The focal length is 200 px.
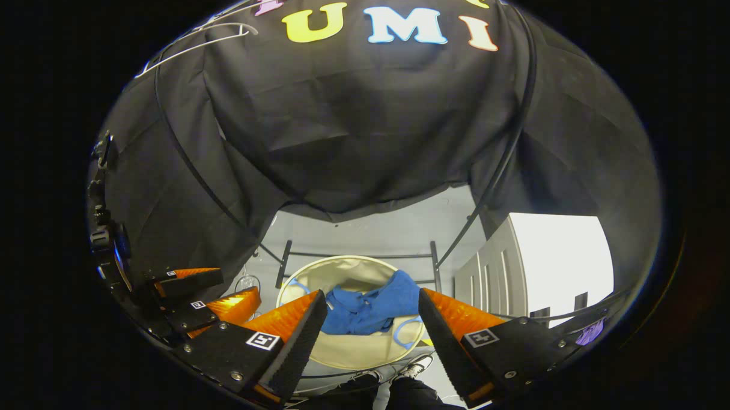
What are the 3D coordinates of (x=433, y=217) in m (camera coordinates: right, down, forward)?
(0.360, 0.075, 0.962)

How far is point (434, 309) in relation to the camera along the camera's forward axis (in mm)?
108

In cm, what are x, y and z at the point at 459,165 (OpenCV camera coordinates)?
(47.9, -23.2, 87.6)

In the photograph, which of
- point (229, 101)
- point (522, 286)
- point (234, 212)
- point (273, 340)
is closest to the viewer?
point (273, 340)

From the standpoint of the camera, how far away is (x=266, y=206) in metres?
0.960

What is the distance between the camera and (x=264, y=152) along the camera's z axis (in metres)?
0.747

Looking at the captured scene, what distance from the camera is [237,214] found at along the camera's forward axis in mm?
799

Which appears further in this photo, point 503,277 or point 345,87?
point 345,87

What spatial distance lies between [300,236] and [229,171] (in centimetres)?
52.7

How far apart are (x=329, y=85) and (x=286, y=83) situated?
0.183m

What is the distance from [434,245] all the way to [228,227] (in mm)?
1030

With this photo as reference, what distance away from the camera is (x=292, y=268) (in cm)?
84.1

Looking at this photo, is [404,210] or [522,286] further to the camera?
[404,210]

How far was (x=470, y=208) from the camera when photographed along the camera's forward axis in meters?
0.980

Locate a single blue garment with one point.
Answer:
[370, 311]

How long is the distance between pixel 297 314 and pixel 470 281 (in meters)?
0.612

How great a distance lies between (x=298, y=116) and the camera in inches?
26.01

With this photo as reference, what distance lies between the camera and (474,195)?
39.47 inches
